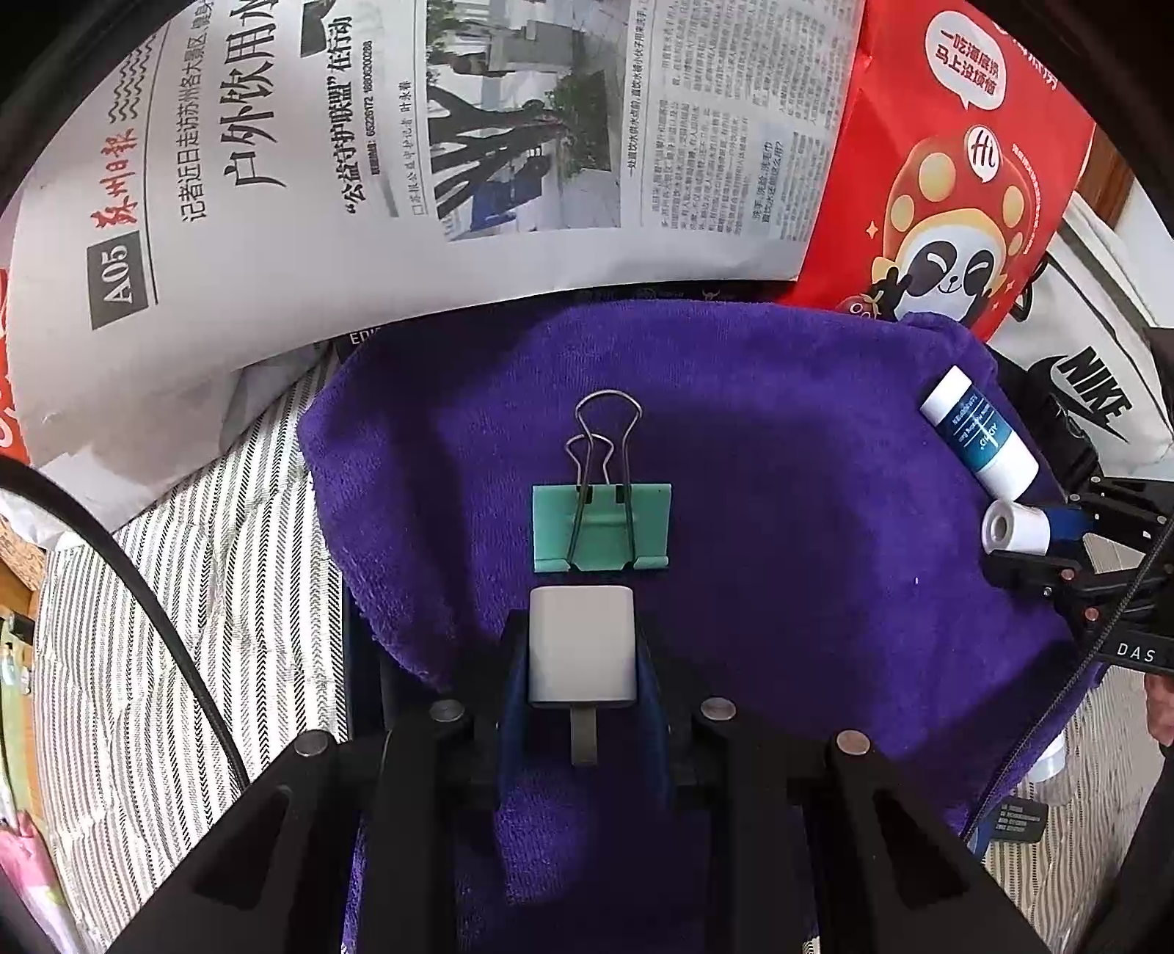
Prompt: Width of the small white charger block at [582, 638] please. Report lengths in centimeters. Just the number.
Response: 2.5

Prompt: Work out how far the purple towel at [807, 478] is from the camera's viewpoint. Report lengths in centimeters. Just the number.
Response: 16.1

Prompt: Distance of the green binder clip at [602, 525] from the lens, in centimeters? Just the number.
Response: 13.1

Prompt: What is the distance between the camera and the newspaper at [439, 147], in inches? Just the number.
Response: 3.6

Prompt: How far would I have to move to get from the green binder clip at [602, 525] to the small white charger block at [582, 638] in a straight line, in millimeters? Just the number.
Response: 39

